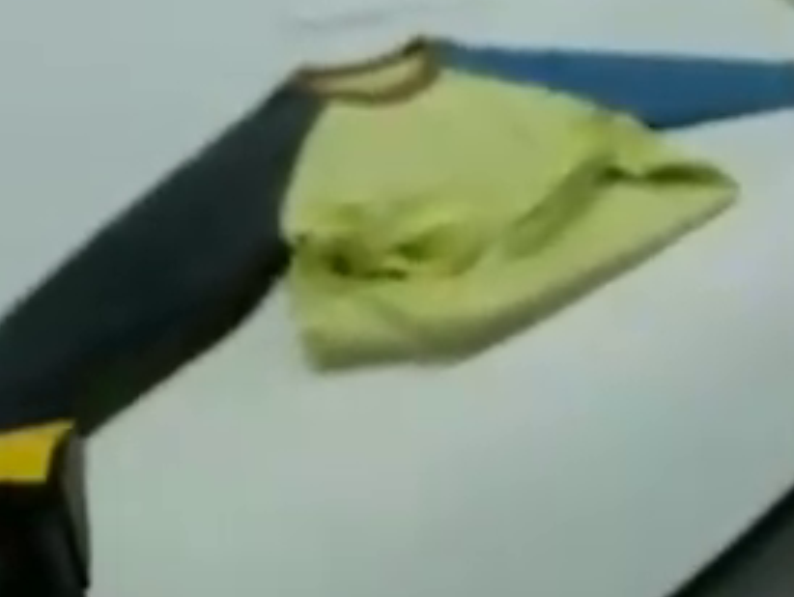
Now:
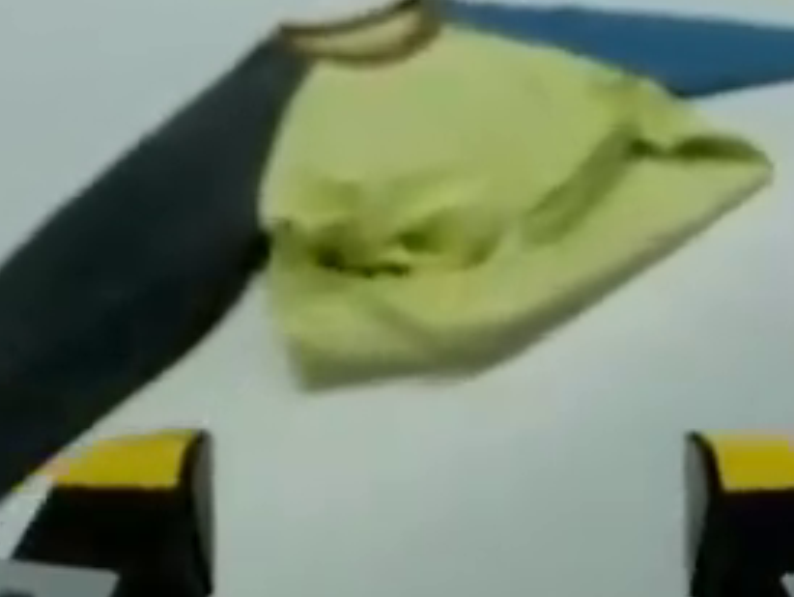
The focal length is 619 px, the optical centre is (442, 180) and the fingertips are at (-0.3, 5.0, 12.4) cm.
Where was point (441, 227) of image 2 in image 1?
[435, 240]
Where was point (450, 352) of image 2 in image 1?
[440, 342]
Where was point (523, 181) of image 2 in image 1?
[506, 202]
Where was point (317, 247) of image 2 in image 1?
[329, 256]
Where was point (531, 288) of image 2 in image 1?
[512, 290]
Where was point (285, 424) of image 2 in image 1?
[299, 402]
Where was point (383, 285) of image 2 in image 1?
[384, 287]
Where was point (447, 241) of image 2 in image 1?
[439, 252]
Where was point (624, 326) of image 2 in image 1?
[594, 325]
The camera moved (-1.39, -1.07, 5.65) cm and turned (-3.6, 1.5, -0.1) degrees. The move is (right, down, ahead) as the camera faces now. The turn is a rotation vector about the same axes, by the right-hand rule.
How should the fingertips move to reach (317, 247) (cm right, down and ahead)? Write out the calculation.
Same point in image 1: (329, 256)
Lens distortion: small
Without the rotation = (329, 256) rotated by (3.6, -1.5, 0.1) degrees = (313, 217)
Disparity in y = 217 - 247 = -30 px
Pixels from centre = 217 - 180 = 37 px
Depth = (focal length * move down - pixels from centre * move ahead) / disparity = (619 * (-1.07) - 37 * 5.65) / (-30) = (-662.33 - 209.05) / (-30) = -871.38 / (-30) = 29.0 cm
Right of the camera ~ -6.0 cm
Down from the camera ~ 3.2 cm
From the fingertips = (right, down, depth) - fingertips = (-6.0, 3.2, 29.0) - (-0.3, 5.0, 12.4) = (-5.7, -1.8, 16.6) cm
Would closing now pinch that exact spot? no
